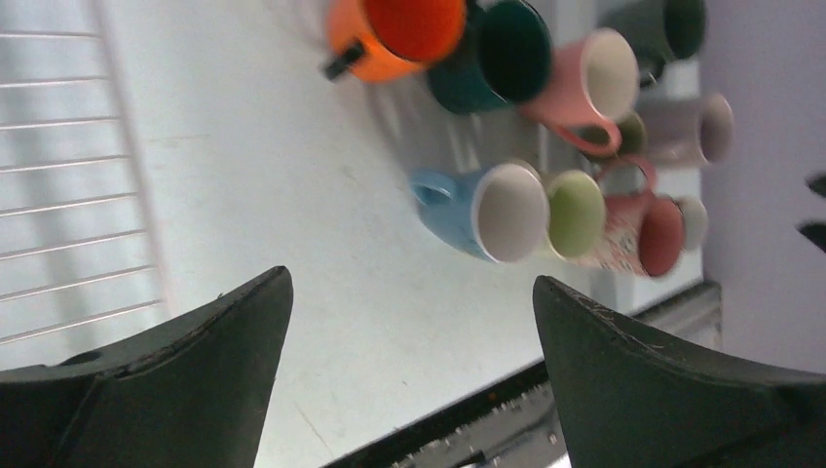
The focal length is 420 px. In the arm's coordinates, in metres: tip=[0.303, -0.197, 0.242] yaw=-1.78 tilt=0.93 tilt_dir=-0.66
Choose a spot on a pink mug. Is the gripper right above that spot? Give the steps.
Pink mug: pixel (586, 97)
Spot straight below the gripper: (273, 239)
Offset right in the image ≈ 0.257 m
Offset up in the image ≈ 0.125 m
Image right, in the arm's axes = (cos(yaw), sin(yaw)) = (cos(-1.78), sin(-1.78)) = (-0.208, -0.978)
Image up, in the arm's axes = (-sin(yaw), cos(yaw)) = (0.978, -0.208)
Move = offset right × image right + offset up × image up = 0.257 × (-0.208, -0.978) + 0.125 × (0.978, -0.208) = (0.069, -0.277) m
Target = tip + move = (0.303, -0.197) + (0.069, -0.277) = (0.372, -0.474) m
Length of the move = √(0.069² + (-0.277)²) = 0.285 m
Lined up (within 0.02 m)? 0.285 ≥ 0.02, so no
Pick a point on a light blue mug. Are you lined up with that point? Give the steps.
Light blue mug: pixel (494, 229)
Spot straight below the gripper: (273, 239)
Offset right in the image ≈ 0.185 m
Offset up in the image ≈ 0.006 m
Image right, in the arm's axes = (cos(yaw), sin(yaw)) = (cos(-1.78), sin(-1.78)) = (-0.208, -0.978)
Image up, in the arm's axes = (-sin(yaw), cos(yaw)) = (0.978, -0.208)
Move = offset right × image right + offset up × image up = 0.185 × (-0.208, -0.978) + 0.006 × (0.978, -0.208) = (-0.033, -0.182) m
Target = tip + move = (0.303, -0.197) + (-0.033, -0.182) = (0.270, -0.379) m
Length of the move = √((-0.033)² + (-0.182)²) = 0.185 m
Lined up (within 0.02 m)? 0.185 ≥ 0.02, so no
